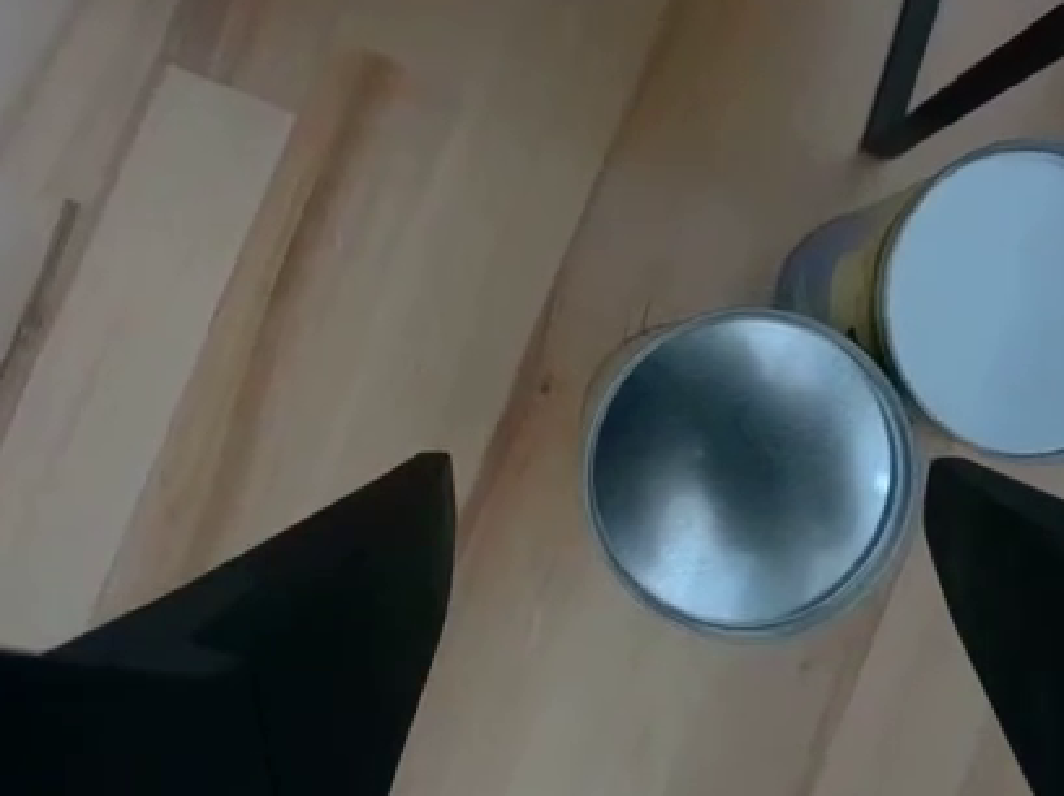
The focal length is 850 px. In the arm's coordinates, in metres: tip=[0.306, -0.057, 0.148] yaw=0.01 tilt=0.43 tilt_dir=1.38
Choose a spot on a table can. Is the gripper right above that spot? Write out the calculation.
Table can: pixel (742, 466)
Spot straight below the gripper: (654, 471)
Offset right in the image: about 0.018 m
Offset up in the image: about 0.001 m
Image right, in the arm's axes = (cos(yaw), sin(yaw)) = (cos(0.01), sin(0.01)) = (1.000, 0.010)
Image up, in the arm's axes = (-sin(yaw), cos(yaw)) = (-0.010, 1.000)
Move = offset right * image right + offset up * image up = 0.018 * (1.000, 0.010) + 0.001 * (-0.010, 1.000) = (0.018, 0.001) m
New position = tip + move = (0.306, -0.057) + (0.018, 0.001) = (0.324, -0.056) m
Length of the move = sqrt(0.018^2 + 0.001^2) = 0.018 m
Lined up (within 0.02 m)? 0.018 < 0.02, so yes
